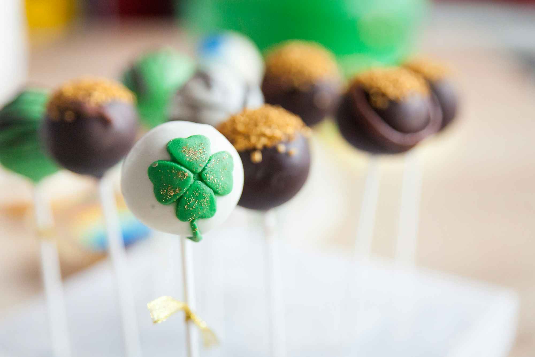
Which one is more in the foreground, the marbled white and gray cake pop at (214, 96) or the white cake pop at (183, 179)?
white cake pop
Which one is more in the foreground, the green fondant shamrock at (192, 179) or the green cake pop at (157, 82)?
green fondant shamrock
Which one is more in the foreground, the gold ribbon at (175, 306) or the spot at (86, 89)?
gold ribbon at (175, 306)
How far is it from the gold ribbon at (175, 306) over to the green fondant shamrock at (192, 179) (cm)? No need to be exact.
4
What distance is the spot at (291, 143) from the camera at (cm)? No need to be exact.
29
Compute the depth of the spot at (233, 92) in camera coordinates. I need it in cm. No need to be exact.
33
